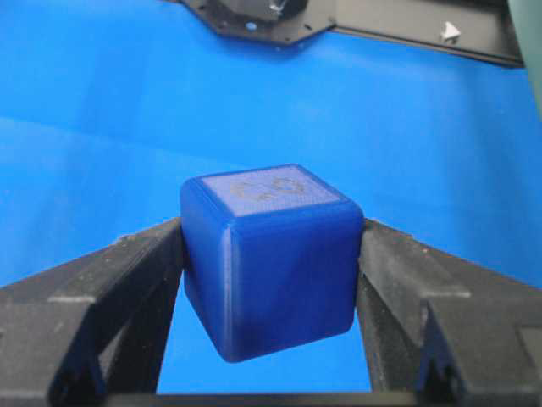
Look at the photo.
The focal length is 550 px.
quick q: pixel (x=113, y=310) under 23 centimetres from the cam?
Answer:
Yep
quick q: pixel (x=528, y=212) under 100 centimetres from the cam?
Answer:
Yep
quick q: pixel (x=418, y=26) under 38 centimetres from the cam?
Answer:
Nope
quick q: pixel (x=39, y=302) under 6.4 centimetres from the cam?
Answer:
Nope
quick q: pixel (x=276, y=142) under 130 centimetres from the cam?
Answer:
Yep
quick q: pixel (x=437, y=142) under 40 centimetres from the cam?
Answer:
Nope
